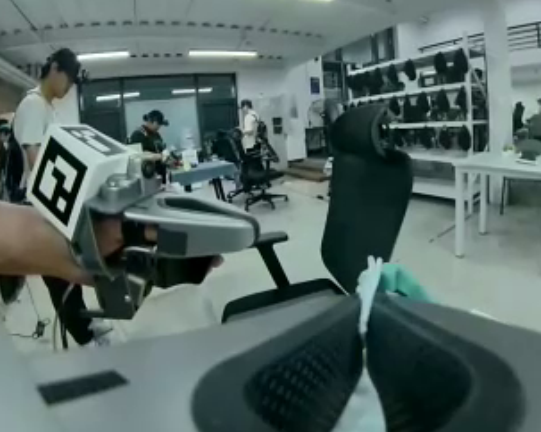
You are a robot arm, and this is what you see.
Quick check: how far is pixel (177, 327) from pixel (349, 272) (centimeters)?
approximately 131.0 centimeters
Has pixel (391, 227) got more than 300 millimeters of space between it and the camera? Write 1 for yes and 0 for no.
1
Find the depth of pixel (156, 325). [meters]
approximately 1.795 meters
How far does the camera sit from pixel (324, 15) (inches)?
approximately 135.6 inches
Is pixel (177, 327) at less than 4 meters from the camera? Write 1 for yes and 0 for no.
1
